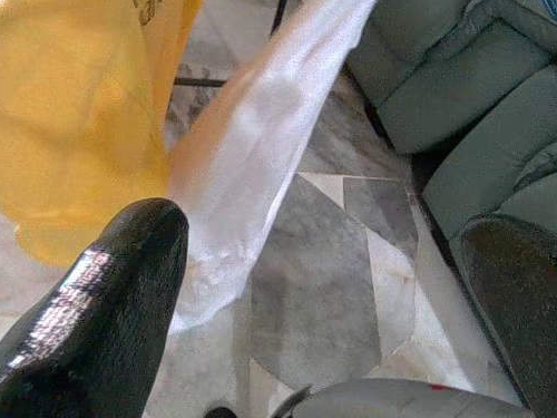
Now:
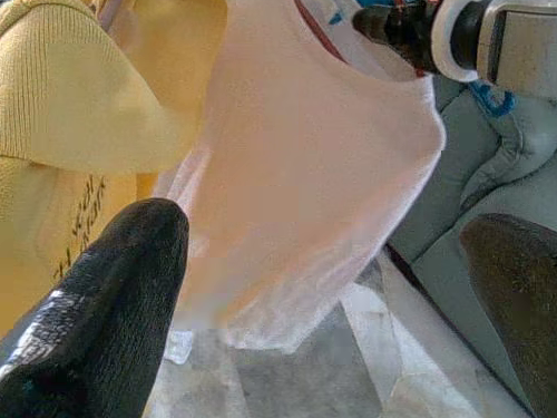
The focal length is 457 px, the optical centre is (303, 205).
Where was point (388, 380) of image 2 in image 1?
[394, 339]
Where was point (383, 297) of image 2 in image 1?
[413, 263]
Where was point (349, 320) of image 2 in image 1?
[372, 272]
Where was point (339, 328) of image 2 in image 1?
[360, 275]
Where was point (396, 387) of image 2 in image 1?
[400, 347]
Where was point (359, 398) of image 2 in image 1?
[361, 343]
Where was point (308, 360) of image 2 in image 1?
[320, 293]
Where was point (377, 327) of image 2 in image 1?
[398, 288]
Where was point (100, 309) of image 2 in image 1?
on the gripper
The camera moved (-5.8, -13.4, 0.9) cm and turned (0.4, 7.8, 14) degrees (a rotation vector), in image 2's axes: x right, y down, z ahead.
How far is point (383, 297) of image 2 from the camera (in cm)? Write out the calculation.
In image 1: (413, 263)
Lens distortion: small
With the camera's turn undone = (413, 263) rotated by (-0.4, -7.8, -14) degrees = (360, 245)
Parallax in y = 245 − 297 = -52 px
Pixels from centre = 245 − 205 = 40 px
Depth = (focal length × move down − pixels from centre × move ahead) ÷ parallax = (457 × (-13.4) − 40 × 0.9) ÷ (-52) = (-6123.8 − 36) ÷ (-52) = -6159.8 ÷ (-52) = 118.5 cm
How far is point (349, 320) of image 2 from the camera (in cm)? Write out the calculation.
In image 1: (372, 272)
Lens distortion: small
With the camera's turn undone = (372, 272) rotated by (-0.4, -7.8, -14) degrees = (324, 263)
Parallax in y = 263 − 320 = -57 px
Pixels from centre = 263 − 205 = 58 px
Depth = (focal length × move down − pixels from centre × move ahead) ÷ parallax = (457 × (-13.4) − 58 × 0.9) ÷ (-57) = (-6123.8 − 52.2) ÷ (-57) = -6176 ÷ (-57) = 108.4 cm
